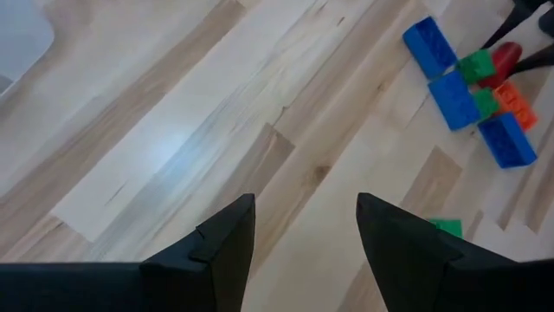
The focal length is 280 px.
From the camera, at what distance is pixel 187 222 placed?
25.8 centimetres

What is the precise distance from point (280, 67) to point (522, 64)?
301mm

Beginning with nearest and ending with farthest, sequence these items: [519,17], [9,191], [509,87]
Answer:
[9,191]
[519,17]
[509,87]

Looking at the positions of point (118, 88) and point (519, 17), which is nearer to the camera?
point (118, 88)

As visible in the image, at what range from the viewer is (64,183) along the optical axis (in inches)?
9.42

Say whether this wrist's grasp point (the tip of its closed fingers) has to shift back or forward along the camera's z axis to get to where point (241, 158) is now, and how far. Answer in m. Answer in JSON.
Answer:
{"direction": "forward", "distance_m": 0.168}

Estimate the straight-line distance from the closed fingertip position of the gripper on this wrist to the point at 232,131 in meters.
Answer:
0.185

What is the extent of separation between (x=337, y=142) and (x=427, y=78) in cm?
15.0

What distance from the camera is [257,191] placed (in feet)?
0.908

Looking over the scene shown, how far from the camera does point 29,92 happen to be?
242 mm

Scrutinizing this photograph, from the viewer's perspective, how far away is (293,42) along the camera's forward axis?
308 millimetres

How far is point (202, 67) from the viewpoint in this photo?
0.281 metres

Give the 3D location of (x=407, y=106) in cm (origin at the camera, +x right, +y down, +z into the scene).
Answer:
(15.1, -6.2, 33.1)

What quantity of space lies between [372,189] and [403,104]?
110mm

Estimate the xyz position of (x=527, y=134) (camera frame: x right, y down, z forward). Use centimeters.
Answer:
(33.0, -3.2, 36.9)

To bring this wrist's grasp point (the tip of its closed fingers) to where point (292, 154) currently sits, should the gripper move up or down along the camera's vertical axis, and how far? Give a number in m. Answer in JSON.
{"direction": "up", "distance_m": 0.023}

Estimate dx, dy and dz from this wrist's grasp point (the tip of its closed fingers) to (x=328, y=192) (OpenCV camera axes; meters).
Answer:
(0.041, 0.017, 0.184)

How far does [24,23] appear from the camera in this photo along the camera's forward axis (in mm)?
248

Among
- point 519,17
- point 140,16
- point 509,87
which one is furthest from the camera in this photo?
point 509,87

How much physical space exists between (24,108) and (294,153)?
0.245 meters

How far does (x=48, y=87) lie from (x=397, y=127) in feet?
1.154

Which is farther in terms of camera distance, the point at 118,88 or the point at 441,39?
the point at 441,39

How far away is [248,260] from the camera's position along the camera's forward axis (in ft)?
0.302

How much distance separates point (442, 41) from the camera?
1.083ft

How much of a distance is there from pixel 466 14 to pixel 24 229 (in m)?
0.546

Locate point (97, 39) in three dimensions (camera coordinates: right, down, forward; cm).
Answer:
(-17.2, -11.2, 26.1)

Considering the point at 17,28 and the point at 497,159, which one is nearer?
the point at 17,28
